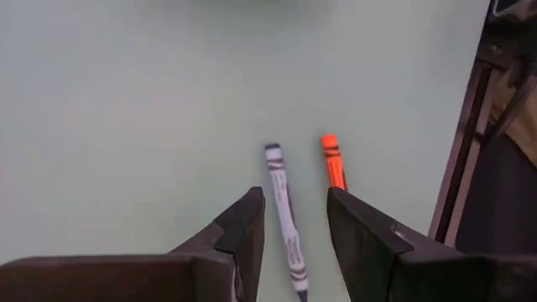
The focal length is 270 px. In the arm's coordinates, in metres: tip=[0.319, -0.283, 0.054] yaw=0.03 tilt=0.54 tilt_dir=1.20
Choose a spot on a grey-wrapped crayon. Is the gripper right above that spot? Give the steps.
Grey-wrapped crayon: at (284, 223)
Spot straight below the gripper: (268, 198)
Error right in the image ≈ 0.010 m
Error up in the image ≈ -0.014 m
Image right, in the arm's axes = (cos(yaw), sin(yaw)) = (cos(0.03), sin(0.03)) = (1.000, 0.030)
Image up, in the arm's axes = (-sin(yaw), cos(yaw)) = (-0.030, 1.000)
Move = error right * image right + error up * image up = 0.010 * (1.000, 0.030) + (-0.014) * (-0.030, 1.000) = (0.010, -0.014) m
New position = tip + move = (0.319, -0.283) + (0.010, -0.014) = (0.329, -0.297) m
Length of the move = sqrt(0.010^2 + (-0.014)^2) = 0.017 m
Lined up (within 0.02 m)? 0.017 < 0.02, so yes
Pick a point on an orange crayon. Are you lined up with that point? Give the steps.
Orange crayon: at (334, 162)
Spot straight below the gripper: (268, 198)
Error right in the image ≈ 0.036 m
Error up in the image ≈ 0.021 m
Image right, in the arm's axes = (cos(yaw), sin(yaw)) = (cos(0.03), sin(0.03)) = (1.000, 0.030)
Image up, in the arm's axes = (-sin(yaw), cos(yaw)) = (-0.030, 1.000)
Move = error right * image right + error up * image up = 0.036 * (1.000, 0.030) + 0.021 * (-0.030, 1.000) = (0.035, 0.022) m
New position = tip + move = (0.319, -0.283) + (0.035, 0.022) = (0.354, -0.261) m
Length of the move = sqrt(0.035^2 + 0.022^2) = 0.041 m
Lined up (within 0.02 m)? 0.041 >= 0.02, so no
